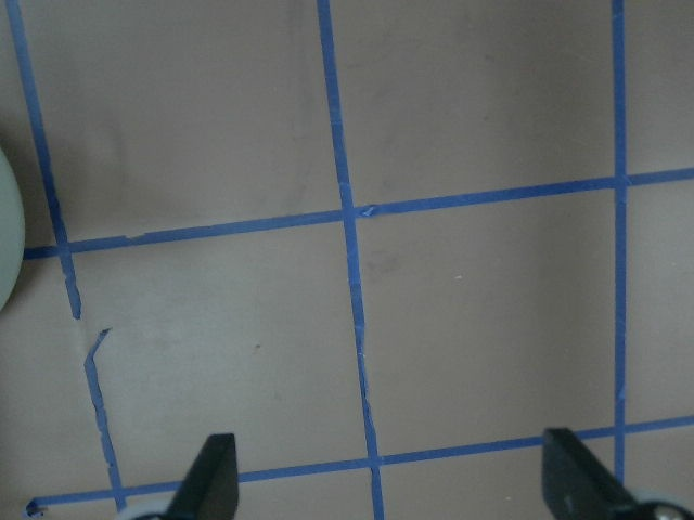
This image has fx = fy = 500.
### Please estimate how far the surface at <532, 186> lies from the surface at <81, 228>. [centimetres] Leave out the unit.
38.8

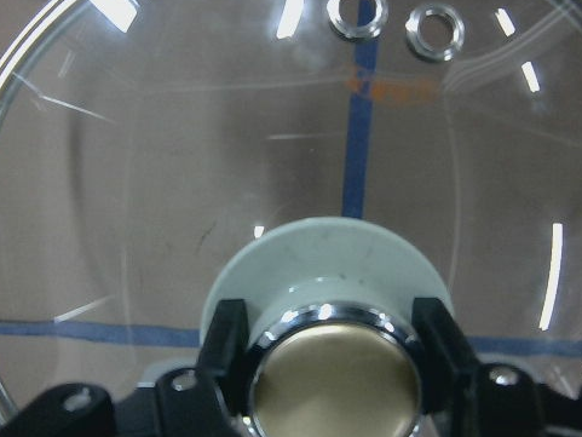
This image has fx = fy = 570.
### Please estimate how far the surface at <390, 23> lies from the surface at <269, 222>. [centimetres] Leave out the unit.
10.7

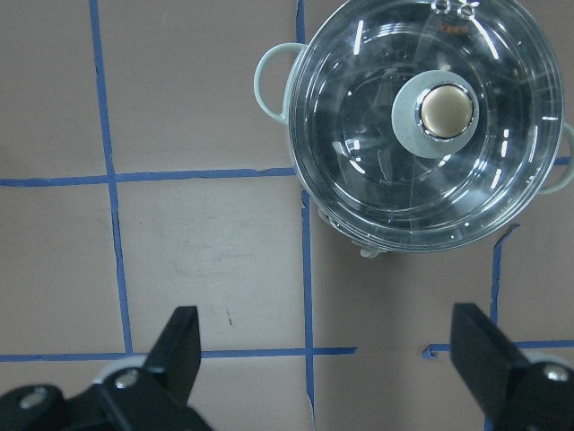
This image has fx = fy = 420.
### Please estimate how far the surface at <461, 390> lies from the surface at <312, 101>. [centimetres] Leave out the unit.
43.7

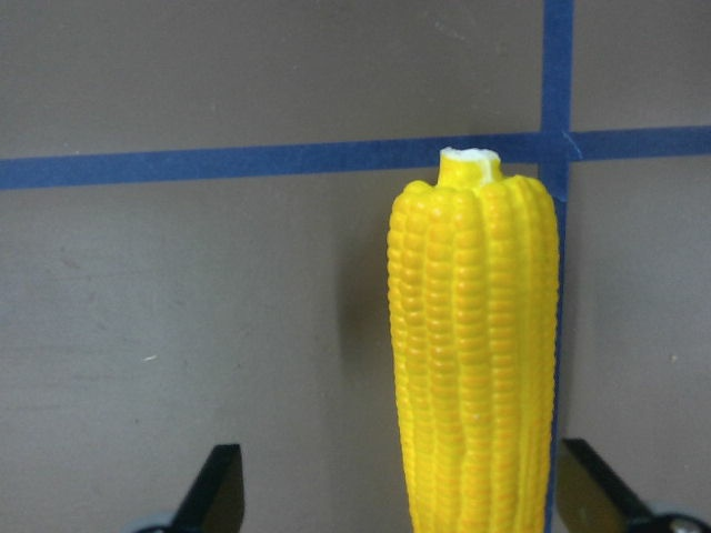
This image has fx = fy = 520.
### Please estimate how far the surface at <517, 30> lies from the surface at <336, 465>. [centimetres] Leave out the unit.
16.9

